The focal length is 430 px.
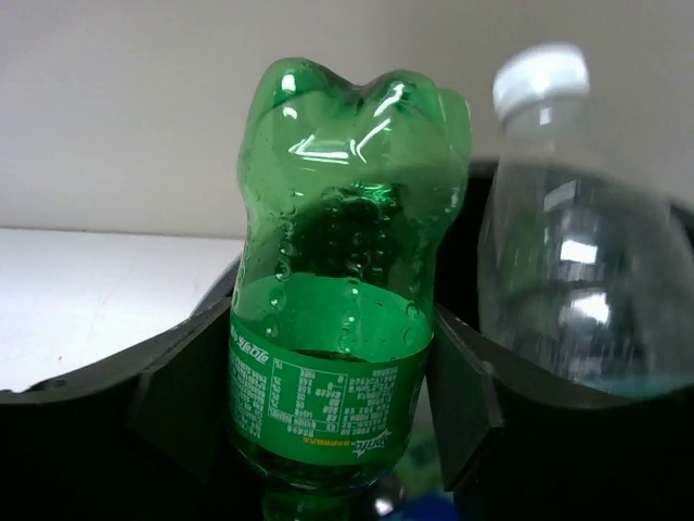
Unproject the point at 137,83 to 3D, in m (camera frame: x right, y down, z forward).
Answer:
(-0.162, -0.142, 0.324)

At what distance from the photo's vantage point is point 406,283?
0.11 m

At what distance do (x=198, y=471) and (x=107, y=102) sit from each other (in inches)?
13.46

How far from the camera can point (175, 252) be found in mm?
521

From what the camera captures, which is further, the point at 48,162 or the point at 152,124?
the point at 48,162

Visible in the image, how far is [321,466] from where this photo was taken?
106 mm

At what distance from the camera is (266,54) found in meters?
0.29

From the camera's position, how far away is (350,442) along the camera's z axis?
10.6cm

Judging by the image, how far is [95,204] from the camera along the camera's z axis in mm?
493

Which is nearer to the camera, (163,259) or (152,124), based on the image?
(152,124)

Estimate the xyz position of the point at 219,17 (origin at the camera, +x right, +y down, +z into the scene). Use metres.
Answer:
(-0.082, -0.160, 0.271)

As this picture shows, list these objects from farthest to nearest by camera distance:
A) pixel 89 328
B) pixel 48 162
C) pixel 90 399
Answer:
pixel 89 328 → pixel 48 162 → pixel 90 399

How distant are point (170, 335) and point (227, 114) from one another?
10.97 inches

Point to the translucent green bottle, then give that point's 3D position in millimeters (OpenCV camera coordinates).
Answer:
(336, 282), at (-3, 4, 105)

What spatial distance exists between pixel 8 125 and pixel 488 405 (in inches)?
19.10

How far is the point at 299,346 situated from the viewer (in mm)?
101

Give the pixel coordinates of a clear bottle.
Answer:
(575, 261)

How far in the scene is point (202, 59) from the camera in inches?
11.75

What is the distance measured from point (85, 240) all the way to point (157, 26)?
0.37 metres
